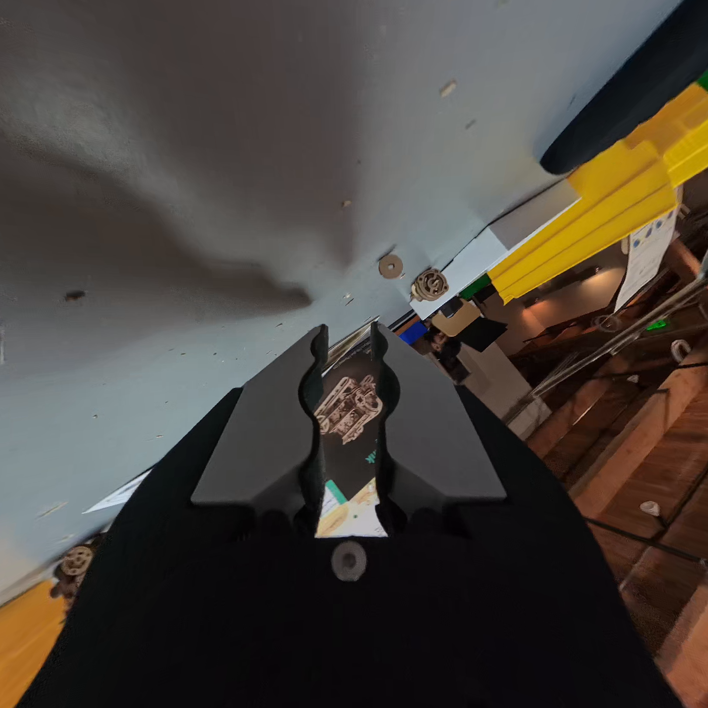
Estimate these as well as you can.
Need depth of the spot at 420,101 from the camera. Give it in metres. ~0.07 m
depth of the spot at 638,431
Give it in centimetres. ~339 cm
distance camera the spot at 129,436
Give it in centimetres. ~14 cm
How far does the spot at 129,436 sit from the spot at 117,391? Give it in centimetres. ~6 cm
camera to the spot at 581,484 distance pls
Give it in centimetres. ~320 cm
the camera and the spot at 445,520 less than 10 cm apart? Yes
